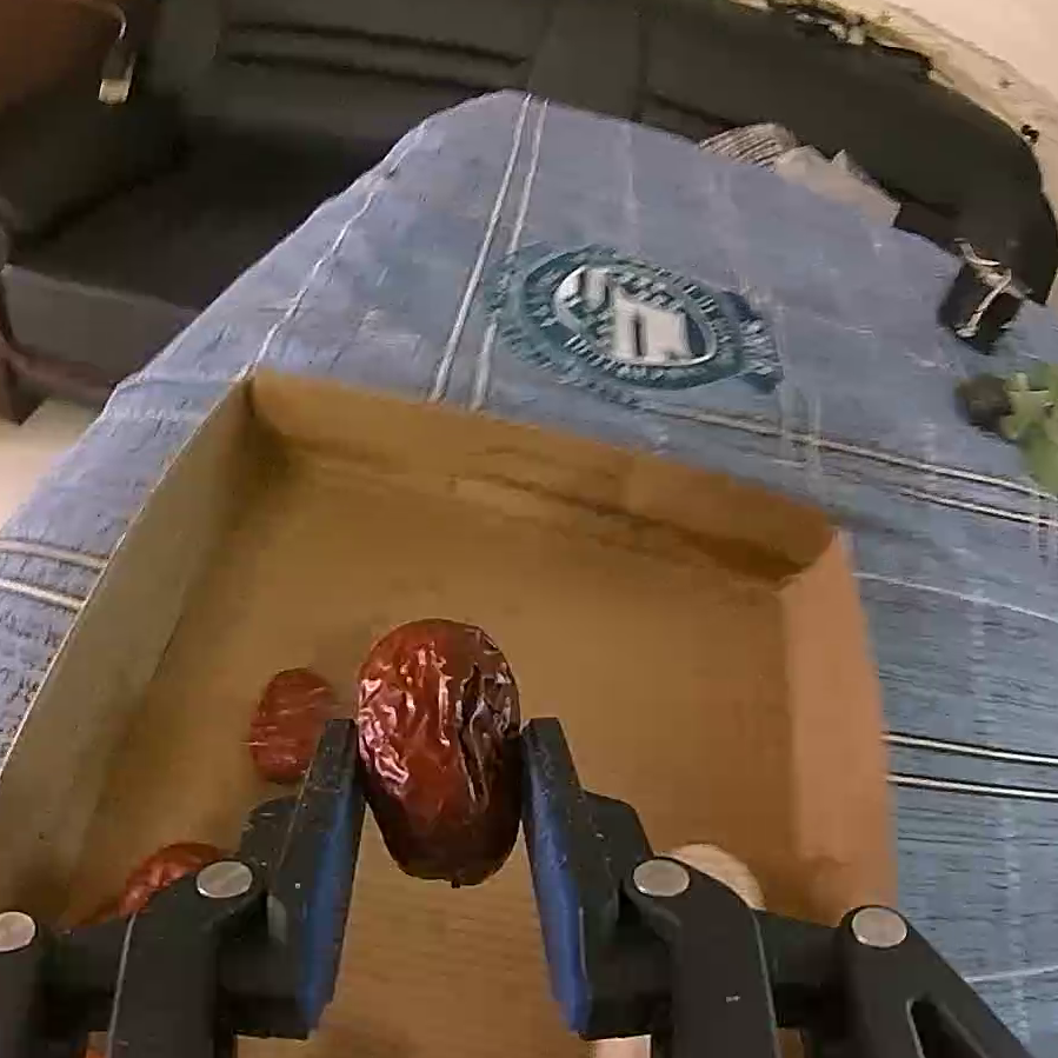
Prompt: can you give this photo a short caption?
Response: a gripper holds a shiny, wrinkled red date over a cardboard box.

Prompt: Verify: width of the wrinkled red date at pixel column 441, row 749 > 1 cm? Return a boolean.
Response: True

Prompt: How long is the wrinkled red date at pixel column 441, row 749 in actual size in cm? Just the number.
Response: 4.2

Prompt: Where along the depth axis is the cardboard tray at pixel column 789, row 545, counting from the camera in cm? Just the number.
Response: 22.4

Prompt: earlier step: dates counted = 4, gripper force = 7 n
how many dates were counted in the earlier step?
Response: 4 dates were counted.

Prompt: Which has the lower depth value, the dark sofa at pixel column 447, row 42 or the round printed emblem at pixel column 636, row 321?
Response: round printed emblem

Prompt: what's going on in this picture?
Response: a black gripper is holding a wrinkled red date above a shallow cardboard box, which sits on a blue denim-look cloth with a dark sofa behind it.

